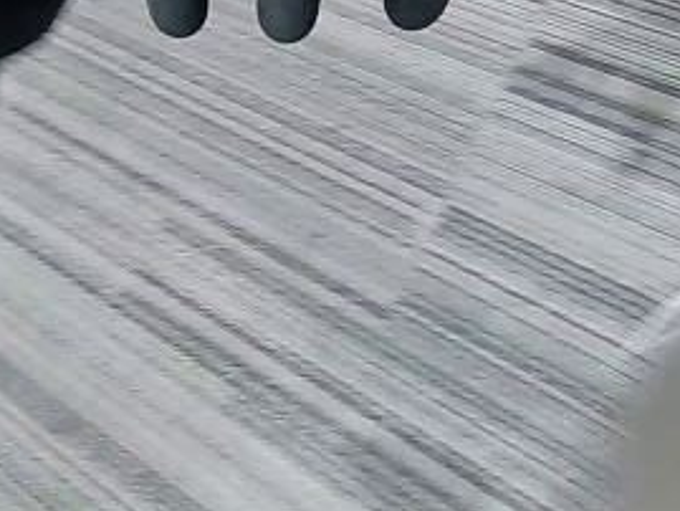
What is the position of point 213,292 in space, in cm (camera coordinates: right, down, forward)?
(-11.2, 3.2, 66.5)

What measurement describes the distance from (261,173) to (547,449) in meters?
0.31

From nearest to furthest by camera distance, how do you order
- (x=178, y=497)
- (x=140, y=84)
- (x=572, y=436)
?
(x=572, y=436)
(x=178, y=497)
(x=140, y=84)

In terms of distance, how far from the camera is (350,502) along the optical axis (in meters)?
0.60

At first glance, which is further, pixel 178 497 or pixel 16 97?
pixel 16 97

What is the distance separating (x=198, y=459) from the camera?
2.108 ft

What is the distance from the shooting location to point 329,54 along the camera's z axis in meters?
0.65

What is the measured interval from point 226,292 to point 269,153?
12.8cm

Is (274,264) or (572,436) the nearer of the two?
(572,436)

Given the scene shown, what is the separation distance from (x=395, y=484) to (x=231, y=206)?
0.872ft

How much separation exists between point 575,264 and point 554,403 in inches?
3.99

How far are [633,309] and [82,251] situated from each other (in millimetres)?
478

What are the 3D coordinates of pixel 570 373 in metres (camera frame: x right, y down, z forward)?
(0.162, 0.083, 0.580)

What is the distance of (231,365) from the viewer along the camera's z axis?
0.65 m

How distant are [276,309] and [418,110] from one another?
7.95 inches

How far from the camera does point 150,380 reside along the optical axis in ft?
2.20

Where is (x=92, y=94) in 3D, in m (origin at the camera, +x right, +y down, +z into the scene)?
(-0.248, -0.161, 0.733)

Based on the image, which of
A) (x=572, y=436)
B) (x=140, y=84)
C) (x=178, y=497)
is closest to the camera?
(x=572, y=436)

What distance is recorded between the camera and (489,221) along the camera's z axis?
605mm

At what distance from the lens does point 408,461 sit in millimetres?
598

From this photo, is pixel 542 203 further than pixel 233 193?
No

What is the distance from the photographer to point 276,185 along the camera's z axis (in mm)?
660

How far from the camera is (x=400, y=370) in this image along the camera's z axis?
0.61 m
